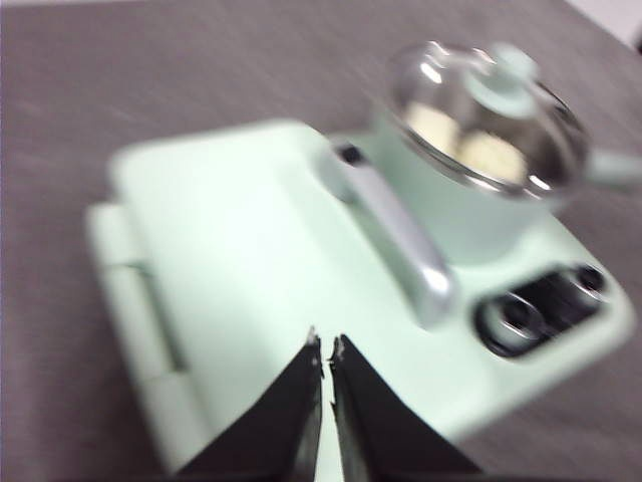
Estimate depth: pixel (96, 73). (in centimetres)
50.3 centimeters
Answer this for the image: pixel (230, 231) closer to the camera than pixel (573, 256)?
Yes
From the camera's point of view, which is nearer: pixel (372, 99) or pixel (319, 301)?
Pixel (319, 301)
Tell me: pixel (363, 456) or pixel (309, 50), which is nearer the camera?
Pixel (363, 456)
